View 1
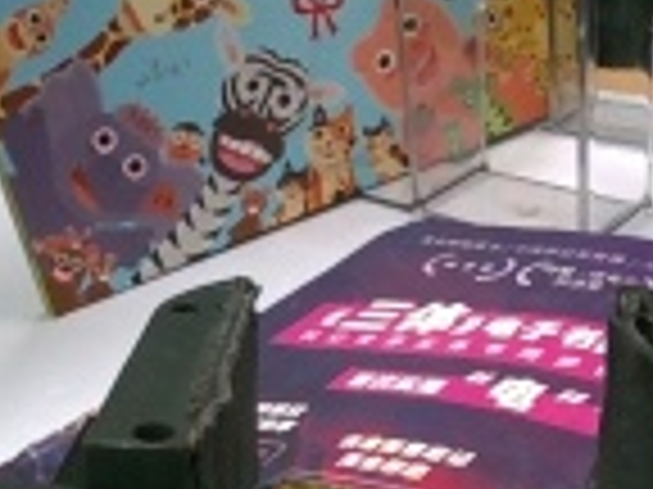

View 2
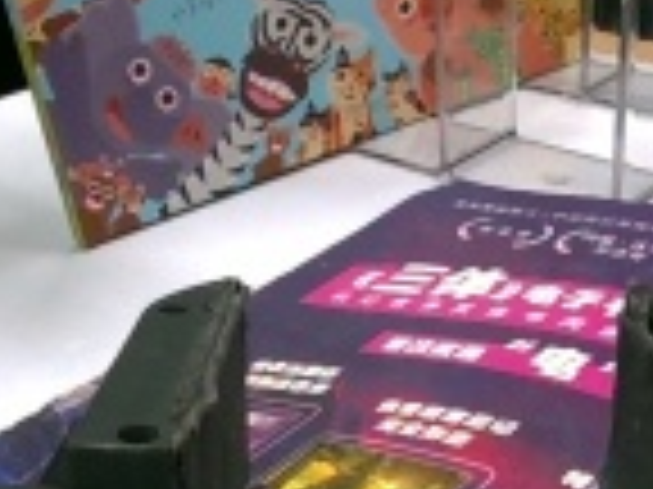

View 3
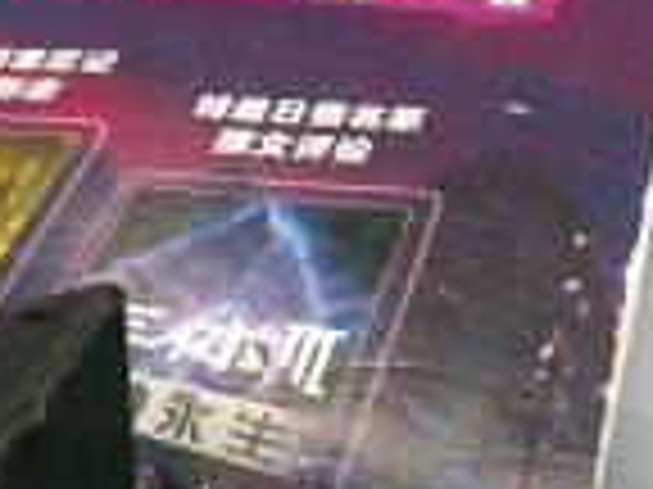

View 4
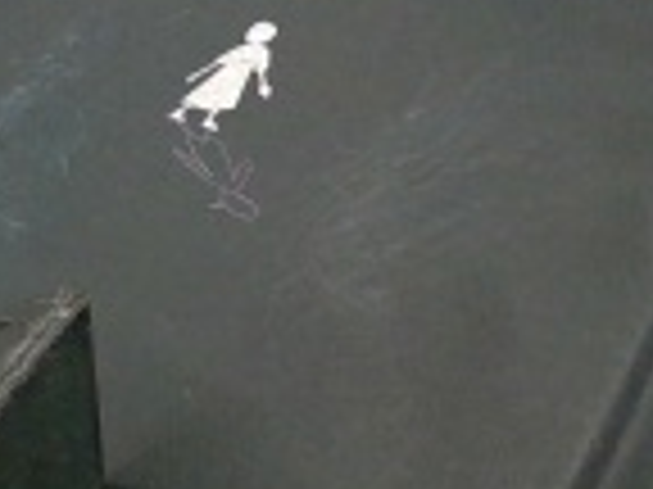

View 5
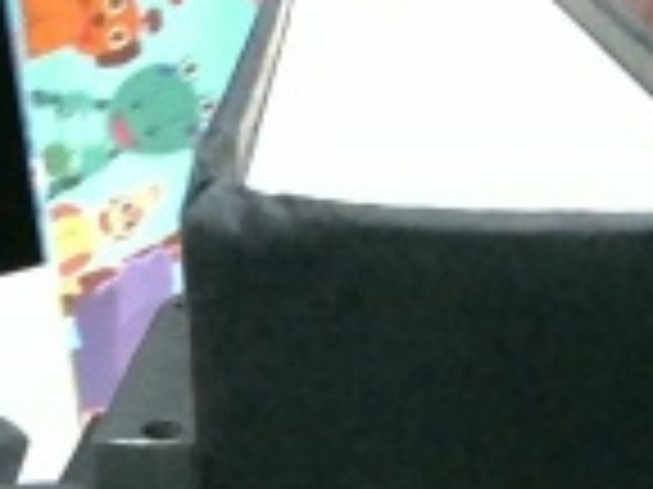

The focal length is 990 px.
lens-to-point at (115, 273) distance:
34.0 centimeters
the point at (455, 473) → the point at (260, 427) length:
1.3 centimeters
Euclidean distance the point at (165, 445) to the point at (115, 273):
27.3 centimeters
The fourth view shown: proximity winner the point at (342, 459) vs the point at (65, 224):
the point at (342, 459)
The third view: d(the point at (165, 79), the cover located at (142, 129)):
1.4 centimeters
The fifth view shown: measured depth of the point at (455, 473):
6.2 centimeters
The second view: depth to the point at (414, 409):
20.8 centimeters
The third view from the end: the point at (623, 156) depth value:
13.4 centimeters
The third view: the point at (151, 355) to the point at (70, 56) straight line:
7.4 centimeters
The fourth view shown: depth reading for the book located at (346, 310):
9.9 centimeters
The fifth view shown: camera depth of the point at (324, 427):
6.1 centimeters
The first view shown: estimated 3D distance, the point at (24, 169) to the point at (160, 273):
6.8 centimeters
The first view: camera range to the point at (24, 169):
35.8 centimeters
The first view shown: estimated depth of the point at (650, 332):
10.4 centimeters
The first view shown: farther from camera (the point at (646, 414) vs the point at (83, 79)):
the point at (83, 79)
